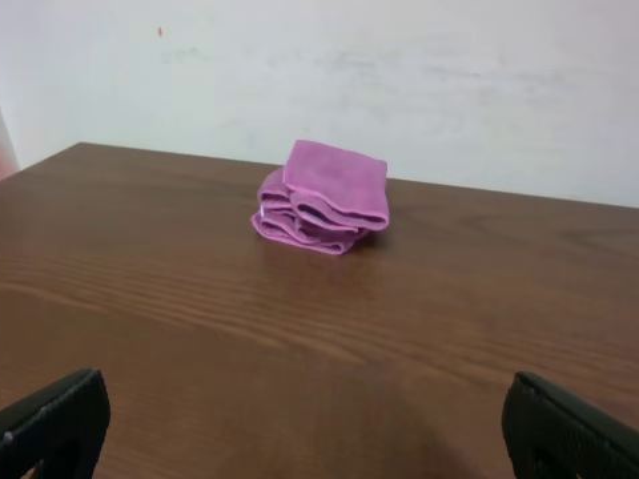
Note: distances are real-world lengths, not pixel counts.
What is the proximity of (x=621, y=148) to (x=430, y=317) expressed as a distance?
38.9 centimetres

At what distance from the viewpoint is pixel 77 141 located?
76.5cm

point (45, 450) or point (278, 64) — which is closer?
point (45, 450)

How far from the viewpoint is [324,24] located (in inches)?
22.74

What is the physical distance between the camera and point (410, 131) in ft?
2.012

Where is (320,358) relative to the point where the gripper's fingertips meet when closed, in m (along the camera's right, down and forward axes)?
(0.005, 0.055, 0.230)

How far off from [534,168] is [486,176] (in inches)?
2.40

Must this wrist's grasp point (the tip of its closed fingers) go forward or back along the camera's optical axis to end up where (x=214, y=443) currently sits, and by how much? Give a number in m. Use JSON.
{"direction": "forward", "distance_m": 0.166}

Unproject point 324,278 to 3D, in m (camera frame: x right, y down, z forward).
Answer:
(0.004, 0.037, 0.410)

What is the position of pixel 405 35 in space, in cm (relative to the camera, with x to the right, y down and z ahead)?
(11.0, -26.4, 56.0)

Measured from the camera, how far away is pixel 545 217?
1.752 feet

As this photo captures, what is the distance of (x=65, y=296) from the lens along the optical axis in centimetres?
37.0

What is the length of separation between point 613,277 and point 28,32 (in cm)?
89.5

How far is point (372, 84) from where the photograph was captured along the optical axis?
0.597m

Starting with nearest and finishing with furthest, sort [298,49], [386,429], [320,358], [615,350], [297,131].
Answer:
1. [386,429]
2. [320,358]
3. [615,350]
4. [298,49]
5. [297,131]

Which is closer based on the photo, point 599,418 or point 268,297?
point 599,418

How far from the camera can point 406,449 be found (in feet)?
0.870

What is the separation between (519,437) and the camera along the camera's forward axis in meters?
0.090

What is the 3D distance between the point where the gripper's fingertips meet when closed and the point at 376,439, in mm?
201

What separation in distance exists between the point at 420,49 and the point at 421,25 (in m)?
0.028

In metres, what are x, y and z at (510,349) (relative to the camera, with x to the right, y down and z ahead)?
(0.149, 0.086, 0.343)

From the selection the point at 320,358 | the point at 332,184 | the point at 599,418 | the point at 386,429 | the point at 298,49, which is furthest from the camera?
the point at 298,49

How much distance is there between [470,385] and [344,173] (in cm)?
24.6

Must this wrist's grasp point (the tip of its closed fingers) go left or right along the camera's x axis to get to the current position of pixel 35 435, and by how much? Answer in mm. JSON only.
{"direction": "left", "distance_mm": 43}

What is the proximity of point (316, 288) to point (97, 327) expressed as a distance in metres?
0.186

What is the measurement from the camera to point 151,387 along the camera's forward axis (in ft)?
0.961

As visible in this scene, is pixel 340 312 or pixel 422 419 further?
pixel 340 312
